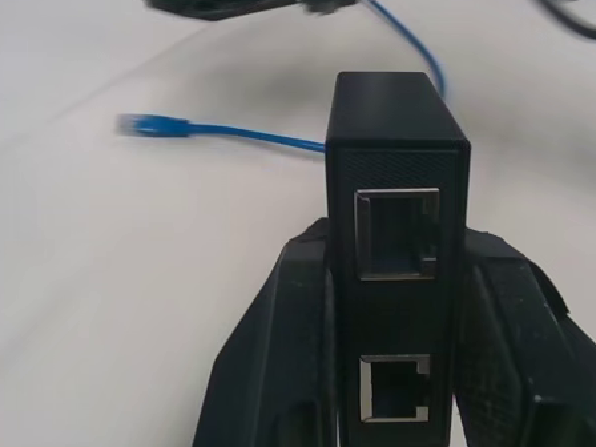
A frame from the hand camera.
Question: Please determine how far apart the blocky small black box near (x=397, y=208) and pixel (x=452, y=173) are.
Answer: about 0.009 metres

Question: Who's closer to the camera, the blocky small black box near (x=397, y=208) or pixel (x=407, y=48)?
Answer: the blocky small black box near (x=397, y=208)

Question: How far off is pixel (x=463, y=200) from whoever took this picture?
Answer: about 0.074 metres

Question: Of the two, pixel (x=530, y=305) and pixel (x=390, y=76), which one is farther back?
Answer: pixel (x=390, y=76)

